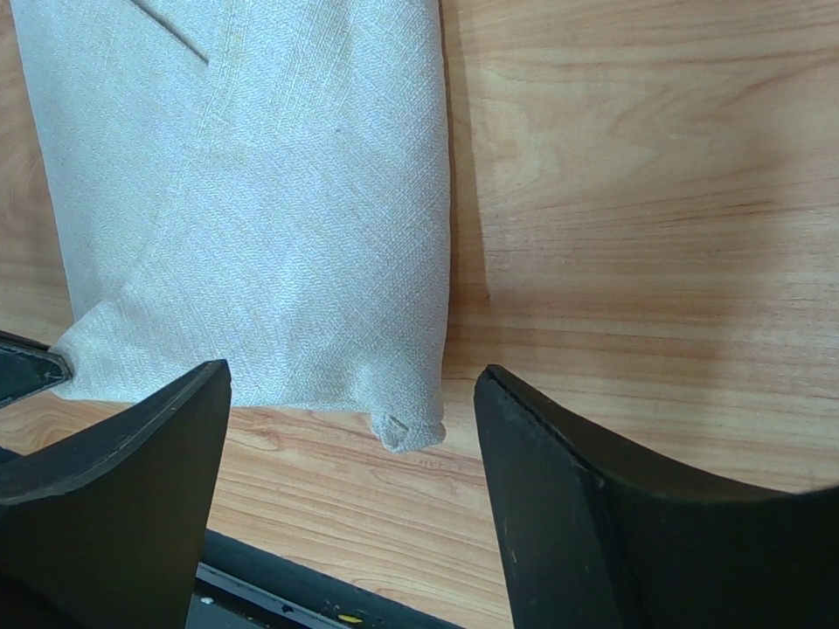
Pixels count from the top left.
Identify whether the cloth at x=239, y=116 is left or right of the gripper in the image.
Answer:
Left.
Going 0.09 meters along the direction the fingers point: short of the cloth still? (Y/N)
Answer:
Y.
